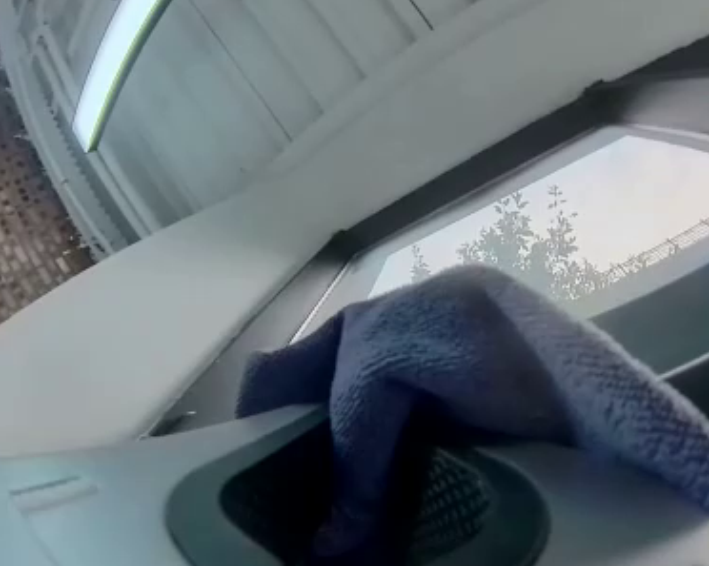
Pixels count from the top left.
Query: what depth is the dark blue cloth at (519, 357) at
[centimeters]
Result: 6.6 cm
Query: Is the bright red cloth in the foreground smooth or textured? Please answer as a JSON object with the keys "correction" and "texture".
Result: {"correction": "The cloth is blue-grey, not bright red.", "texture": "textured"}
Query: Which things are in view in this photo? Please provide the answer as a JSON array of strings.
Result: ["blue-grey textured cloth", "pale surface with a dark rounded opening", "window", "foliage outside", "long bright overhead light", "pale ribbed ceiling", "brown brick-like surface"]
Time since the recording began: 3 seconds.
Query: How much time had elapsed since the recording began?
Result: 3 seconds had elapsed since the recording began.
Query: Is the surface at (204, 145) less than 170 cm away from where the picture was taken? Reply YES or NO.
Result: YES
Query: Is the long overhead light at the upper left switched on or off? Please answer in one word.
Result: On
